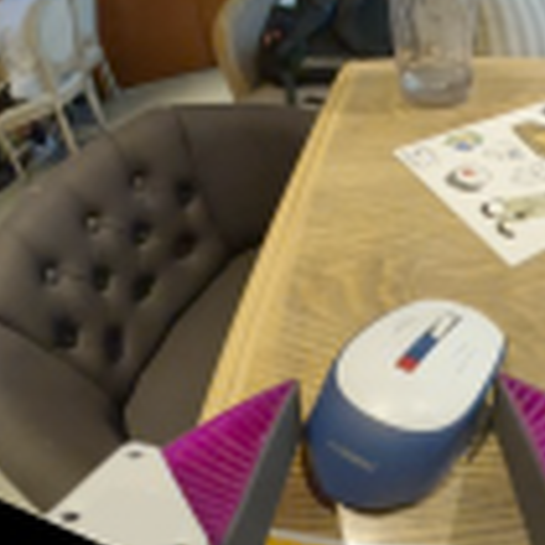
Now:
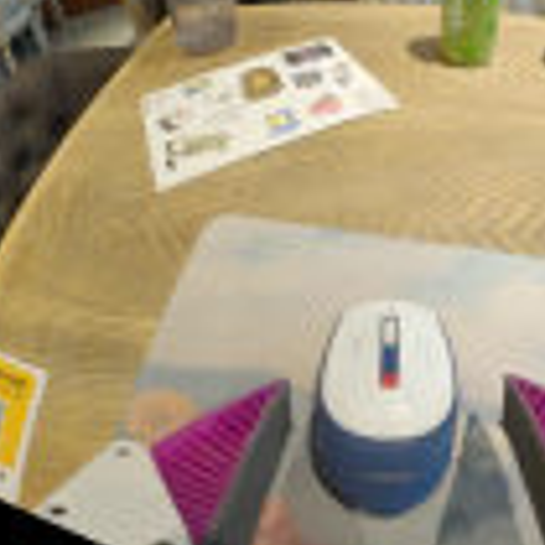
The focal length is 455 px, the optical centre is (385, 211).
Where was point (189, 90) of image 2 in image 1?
[459, 145]
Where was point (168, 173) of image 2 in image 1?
[510, 243]
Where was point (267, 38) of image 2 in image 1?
[503, 92]
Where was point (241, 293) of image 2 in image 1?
out of view
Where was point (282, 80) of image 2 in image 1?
out of view
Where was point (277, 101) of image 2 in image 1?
out of view
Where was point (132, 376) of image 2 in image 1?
out of view
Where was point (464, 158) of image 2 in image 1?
out of view
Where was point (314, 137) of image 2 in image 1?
out of view
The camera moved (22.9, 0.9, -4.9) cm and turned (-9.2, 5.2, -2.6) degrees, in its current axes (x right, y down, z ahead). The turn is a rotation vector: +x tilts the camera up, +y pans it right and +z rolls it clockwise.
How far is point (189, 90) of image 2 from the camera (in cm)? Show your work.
Match in image 1: (459, 145)
Lens distortion: too large to triangulate
Estimated depth ~ 41.8 cm
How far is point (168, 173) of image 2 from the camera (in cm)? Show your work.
Match in image 1: (510, 243)
Lens distortion: too large to triangulate
Estimated depth ~ 33.8 cm
